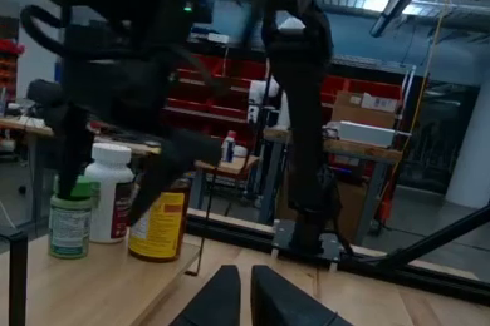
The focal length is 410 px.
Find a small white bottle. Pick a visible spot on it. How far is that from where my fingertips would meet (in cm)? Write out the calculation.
Where the fingertips would meet: at (251, 288), depth: about 11.0 cm
Small white bottle: at (108, 171), depth: about 53.0 cm
Ahead = object depth - fingertip depth = 53.0 - 11.0 = 42.0 cm
Right of the fingertips: about -14.7 cm
Down from the fingertips: about -7.9 cm
Total distance = sqrt(ahead^2 + right^2 + down^2) = sqrt(42.0^2 + (-14.7)^2 + (-7.9)^2) = 45.2 cm
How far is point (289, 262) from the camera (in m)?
0.740
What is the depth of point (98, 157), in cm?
53.0
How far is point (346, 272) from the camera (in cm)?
74.7
